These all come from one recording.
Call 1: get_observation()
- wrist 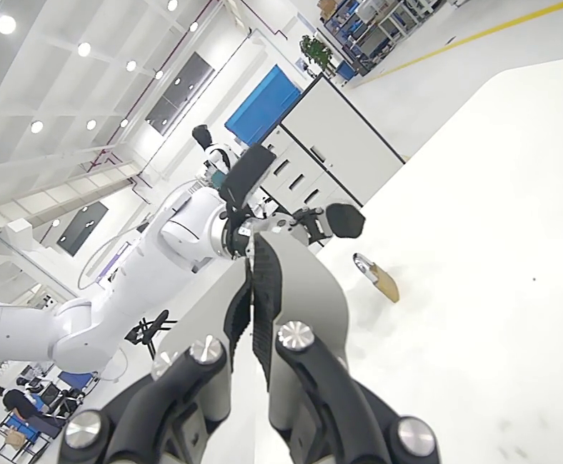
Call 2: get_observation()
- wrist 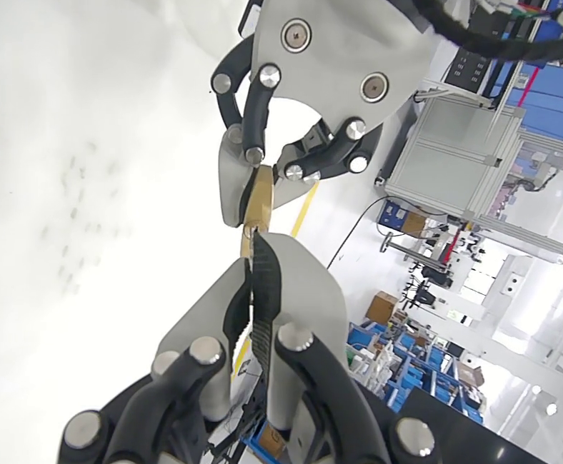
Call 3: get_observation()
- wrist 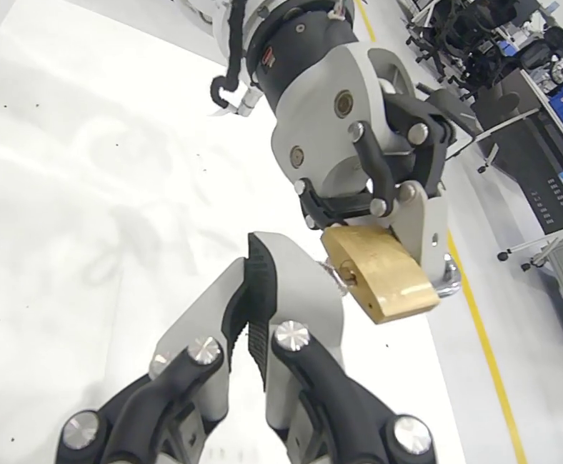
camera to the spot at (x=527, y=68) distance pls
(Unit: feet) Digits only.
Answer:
12.2
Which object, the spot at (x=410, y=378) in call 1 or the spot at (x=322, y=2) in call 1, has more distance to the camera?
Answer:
spot at (x=322, y=2) in call 1
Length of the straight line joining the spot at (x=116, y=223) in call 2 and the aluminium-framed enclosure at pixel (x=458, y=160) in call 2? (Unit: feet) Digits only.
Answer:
10.1
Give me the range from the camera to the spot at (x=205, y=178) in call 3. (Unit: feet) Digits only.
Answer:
1.3
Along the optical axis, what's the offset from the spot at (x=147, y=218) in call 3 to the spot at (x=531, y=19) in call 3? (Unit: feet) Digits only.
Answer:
12.5
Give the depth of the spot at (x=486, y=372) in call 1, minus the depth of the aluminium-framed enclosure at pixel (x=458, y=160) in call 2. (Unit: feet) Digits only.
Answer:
-8.6
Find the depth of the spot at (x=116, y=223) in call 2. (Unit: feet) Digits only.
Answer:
0.9
